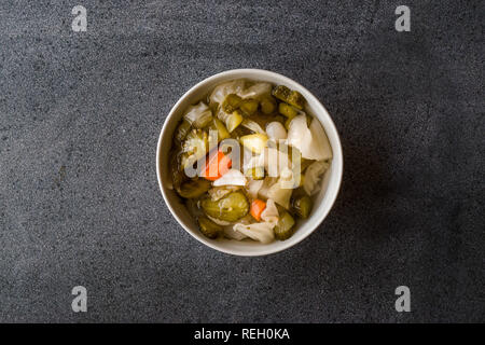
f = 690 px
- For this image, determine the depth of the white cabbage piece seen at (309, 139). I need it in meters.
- approx. 0.532 meters
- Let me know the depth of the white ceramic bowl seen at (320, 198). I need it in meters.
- approx. 0.551 meters
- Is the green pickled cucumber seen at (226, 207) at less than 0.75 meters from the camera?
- yes
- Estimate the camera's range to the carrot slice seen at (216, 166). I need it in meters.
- approx. 0.536 meters
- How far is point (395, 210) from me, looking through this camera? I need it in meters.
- approx. 0.612 meters
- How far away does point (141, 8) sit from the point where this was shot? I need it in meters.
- approx. 0.613 meters
